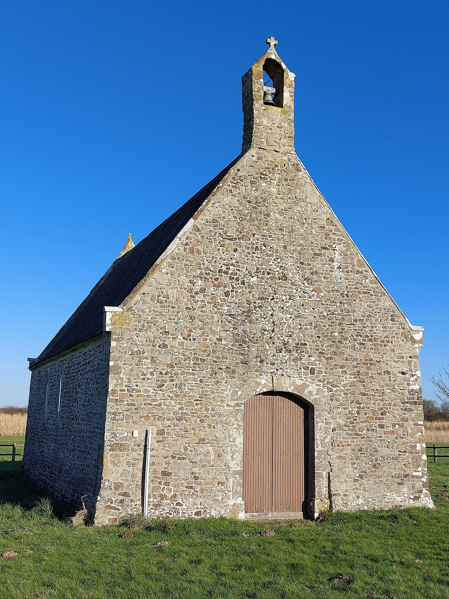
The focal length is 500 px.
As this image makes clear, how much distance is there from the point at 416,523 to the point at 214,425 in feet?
15.6

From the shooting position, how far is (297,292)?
1218cm

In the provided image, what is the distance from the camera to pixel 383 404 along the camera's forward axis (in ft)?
40.2

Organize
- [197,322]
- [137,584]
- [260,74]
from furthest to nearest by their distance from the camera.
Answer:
[260,74]
[197,322]
[137,584]

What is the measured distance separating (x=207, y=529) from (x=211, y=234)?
6.23 meters

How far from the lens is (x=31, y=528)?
975cm

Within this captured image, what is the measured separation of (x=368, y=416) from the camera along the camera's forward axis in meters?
12.0

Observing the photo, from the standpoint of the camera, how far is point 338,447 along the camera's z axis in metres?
11.7

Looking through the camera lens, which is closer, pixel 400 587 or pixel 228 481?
pixel 400 587

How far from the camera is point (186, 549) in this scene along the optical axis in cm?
833

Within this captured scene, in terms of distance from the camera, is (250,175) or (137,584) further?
(250,175)

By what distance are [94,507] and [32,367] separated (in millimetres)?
12370

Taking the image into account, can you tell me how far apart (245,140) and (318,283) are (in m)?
4.28

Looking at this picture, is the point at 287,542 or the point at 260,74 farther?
the point at 260,74

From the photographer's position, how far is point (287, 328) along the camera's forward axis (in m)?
11.9

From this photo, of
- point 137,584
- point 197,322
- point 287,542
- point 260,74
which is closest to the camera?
point 137,584

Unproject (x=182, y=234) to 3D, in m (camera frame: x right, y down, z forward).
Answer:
(-0.94, -1.47, 11.33)

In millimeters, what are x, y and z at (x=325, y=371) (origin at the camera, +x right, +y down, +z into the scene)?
(2393, 1702, 11969)

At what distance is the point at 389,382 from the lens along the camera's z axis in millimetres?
12414

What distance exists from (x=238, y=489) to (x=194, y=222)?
5.96m

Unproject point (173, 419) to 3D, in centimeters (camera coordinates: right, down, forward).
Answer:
(-108, 252, 1061)

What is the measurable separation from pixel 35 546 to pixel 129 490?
205cm

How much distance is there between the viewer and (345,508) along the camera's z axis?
11.4 metres
